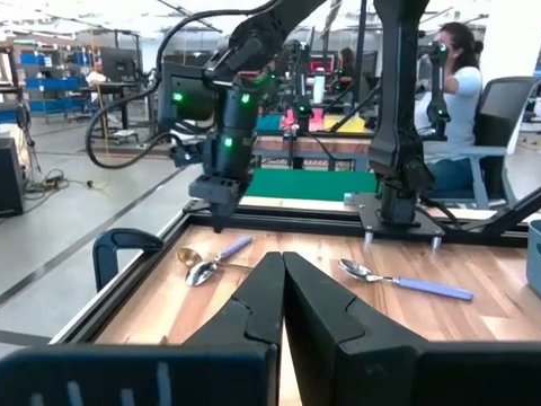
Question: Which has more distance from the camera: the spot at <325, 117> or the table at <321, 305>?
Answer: The spot at <325, 117>

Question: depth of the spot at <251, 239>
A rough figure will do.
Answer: ~24 in

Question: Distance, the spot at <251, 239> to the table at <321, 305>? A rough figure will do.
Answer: ~21 in

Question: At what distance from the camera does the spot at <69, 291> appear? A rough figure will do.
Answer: ~76 in

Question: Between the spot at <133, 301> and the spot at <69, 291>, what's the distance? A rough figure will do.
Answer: ~71 in

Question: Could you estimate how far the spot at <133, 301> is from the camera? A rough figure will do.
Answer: ~17 in

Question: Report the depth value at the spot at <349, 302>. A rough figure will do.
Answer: ~3 in

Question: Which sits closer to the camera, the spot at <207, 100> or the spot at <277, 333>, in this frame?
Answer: The spot at <277, 333>

